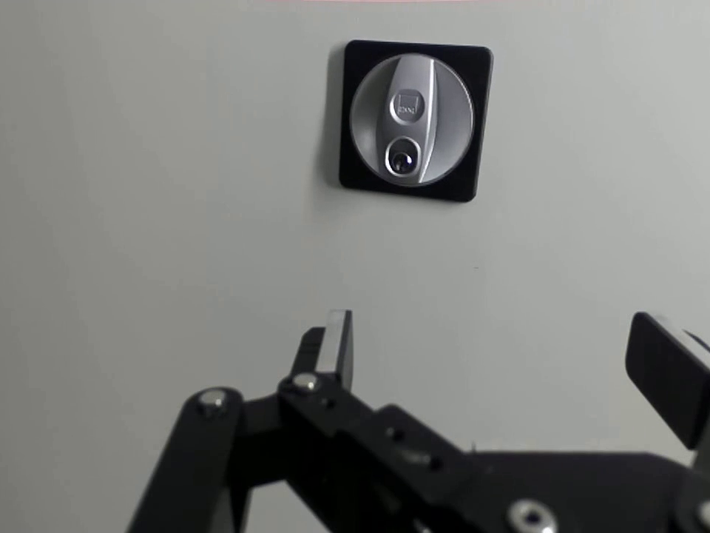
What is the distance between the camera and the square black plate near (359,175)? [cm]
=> Looks like 33.6 cm.
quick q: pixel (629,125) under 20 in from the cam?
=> Yes.
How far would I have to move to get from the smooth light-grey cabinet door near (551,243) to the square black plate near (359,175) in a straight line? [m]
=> Around 0.132 m.
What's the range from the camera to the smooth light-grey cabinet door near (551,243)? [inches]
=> Roughly 12.2 in from the viewpoint.
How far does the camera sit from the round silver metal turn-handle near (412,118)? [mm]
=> It's about 304 mm away.
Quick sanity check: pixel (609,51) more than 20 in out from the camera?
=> No.
